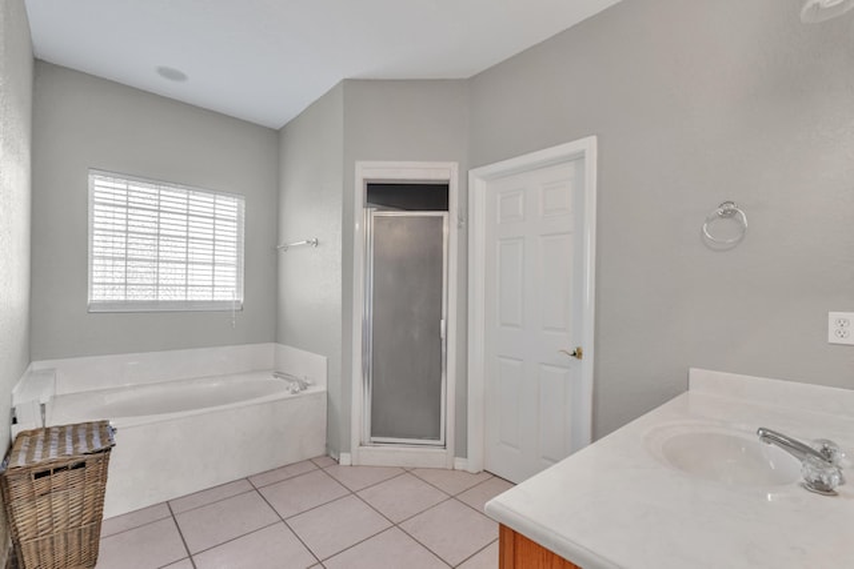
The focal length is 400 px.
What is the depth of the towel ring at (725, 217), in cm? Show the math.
Edge pixels: (725, 201), (725, 248)
Physical size ≈ 19.8 cm
Apparent size = 248 − 201 = 47 px
Distance from the camera = focal length × physical size ÷ apparent size = 400 × 19.8 ÷ 47 = 168.5 cm
